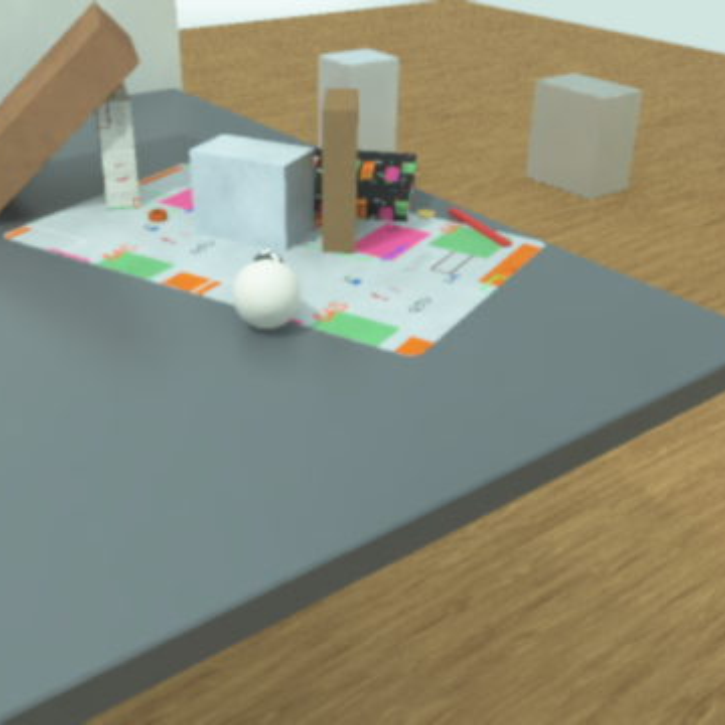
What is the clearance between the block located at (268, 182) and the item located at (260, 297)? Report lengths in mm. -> 90 mm
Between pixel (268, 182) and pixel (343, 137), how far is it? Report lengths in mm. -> 79 mm
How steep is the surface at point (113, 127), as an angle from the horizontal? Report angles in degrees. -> 90°
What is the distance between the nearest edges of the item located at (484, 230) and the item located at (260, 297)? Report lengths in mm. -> 227 mm
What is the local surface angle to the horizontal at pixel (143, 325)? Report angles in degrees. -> 0°
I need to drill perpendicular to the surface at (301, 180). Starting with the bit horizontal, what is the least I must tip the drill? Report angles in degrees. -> 0°
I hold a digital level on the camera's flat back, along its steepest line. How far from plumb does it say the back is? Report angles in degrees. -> 29°
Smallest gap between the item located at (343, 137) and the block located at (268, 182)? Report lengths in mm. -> 9 mm
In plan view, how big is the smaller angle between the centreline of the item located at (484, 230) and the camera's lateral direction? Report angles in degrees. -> 63°
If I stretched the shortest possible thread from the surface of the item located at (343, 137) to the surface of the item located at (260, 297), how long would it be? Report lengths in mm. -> 93 mm
